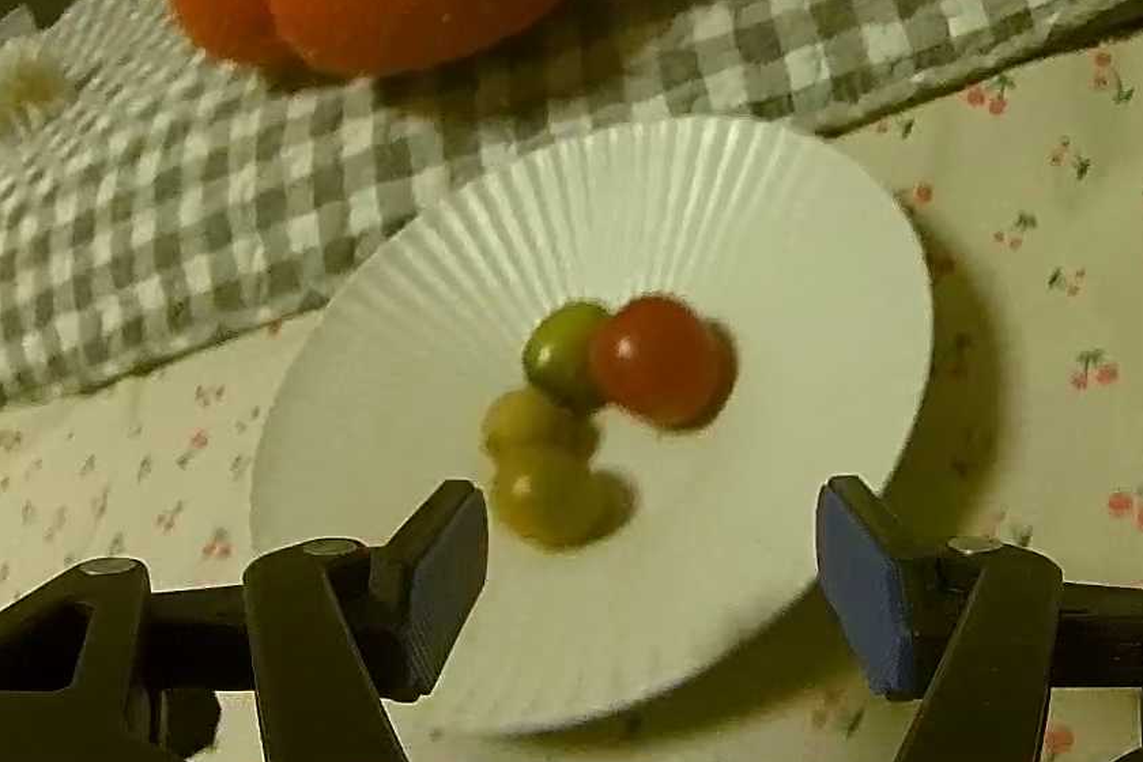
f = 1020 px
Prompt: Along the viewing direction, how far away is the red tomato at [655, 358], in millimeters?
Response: Maybe 282 millimeters.

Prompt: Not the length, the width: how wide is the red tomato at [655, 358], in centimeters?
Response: About 3.9 centimeters across.

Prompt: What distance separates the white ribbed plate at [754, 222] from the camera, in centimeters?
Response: That's 31.0 centimeters.

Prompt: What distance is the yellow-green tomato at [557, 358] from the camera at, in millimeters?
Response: 303 millimeters.

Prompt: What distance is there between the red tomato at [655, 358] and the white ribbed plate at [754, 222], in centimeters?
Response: That's roughly 5.6 centimeters.

